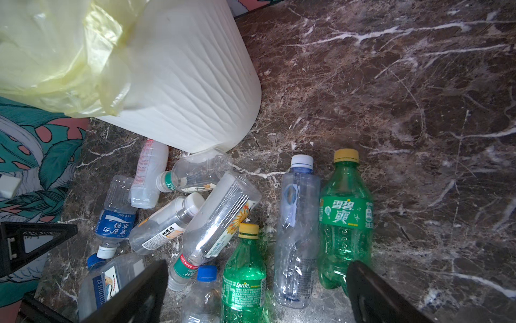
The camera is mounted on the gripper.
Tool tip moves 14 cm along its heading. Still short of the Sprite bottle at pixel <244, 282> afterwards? No.
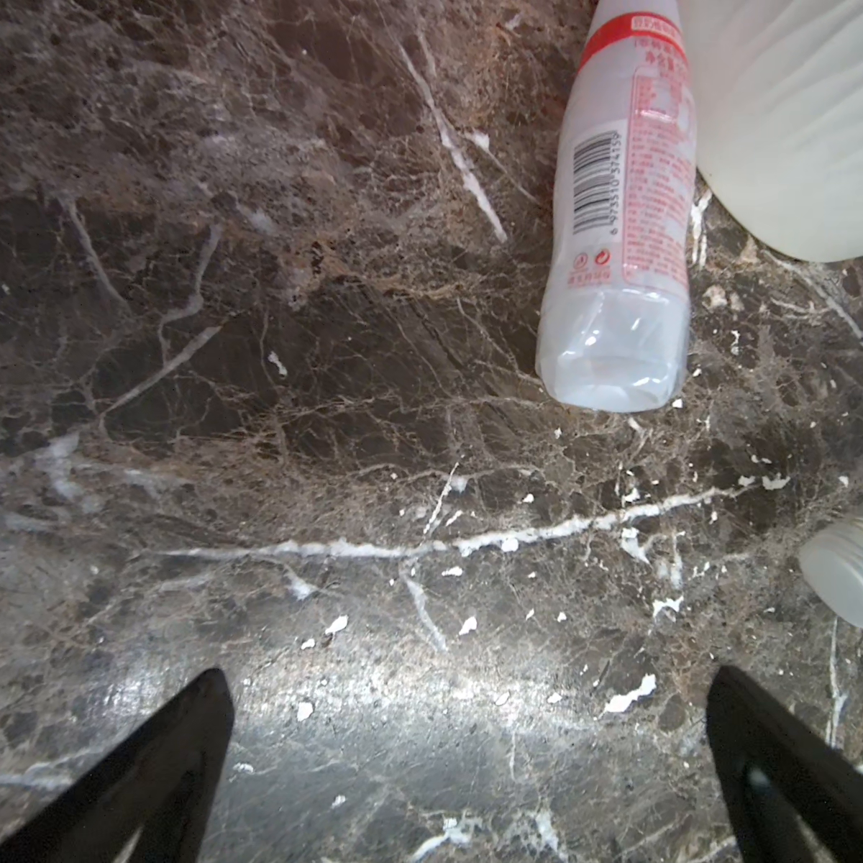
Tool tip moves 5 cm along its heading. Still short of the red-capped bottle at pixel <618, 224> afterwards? Yes.
